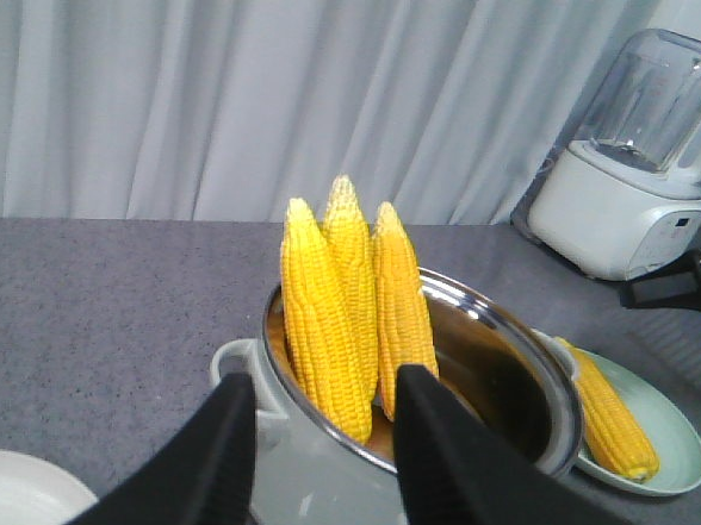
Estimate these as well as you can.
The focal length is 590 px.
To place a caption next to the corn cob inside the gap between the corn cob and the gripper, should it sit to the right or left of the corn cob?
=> Left.
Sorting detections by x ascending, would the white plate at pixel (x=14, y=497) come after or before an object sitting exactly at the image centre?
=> Before.
